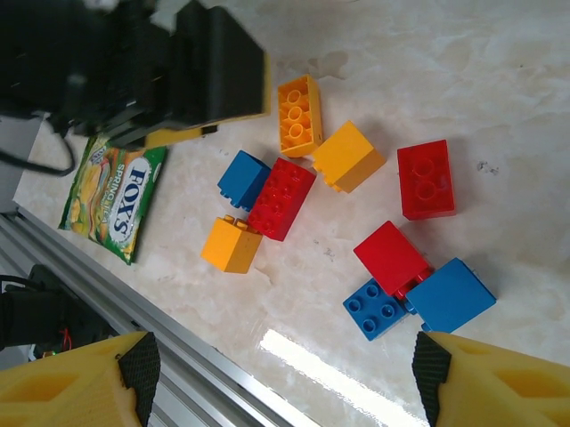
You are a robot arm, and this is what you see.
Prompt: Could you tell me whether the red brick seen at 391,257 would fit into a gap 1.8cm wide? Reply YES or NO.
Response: NO

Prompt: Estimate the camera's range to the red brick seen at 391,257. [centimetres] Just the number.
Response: 22

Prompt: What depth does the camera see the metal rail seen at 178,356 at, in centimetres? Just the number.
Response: 35

